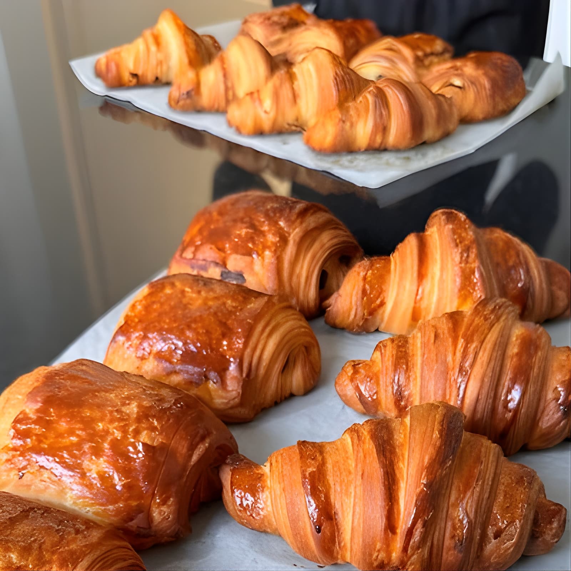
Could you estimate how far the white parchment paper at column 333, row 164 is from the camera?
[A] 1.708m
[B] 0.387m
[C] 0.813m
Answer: C
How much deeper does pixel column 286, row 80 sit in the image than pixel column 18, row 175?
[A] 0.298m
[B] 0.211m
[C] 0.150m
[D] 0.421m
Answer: B
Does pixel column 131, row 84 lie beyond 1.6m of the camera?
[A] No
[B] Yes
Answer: A
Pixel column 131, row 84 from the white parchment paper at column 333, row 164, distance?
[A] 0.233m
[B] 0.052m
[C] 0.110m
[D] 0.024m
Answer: A
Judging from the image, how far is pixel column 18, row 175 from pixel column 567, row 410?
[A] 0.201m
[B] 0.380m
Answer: B
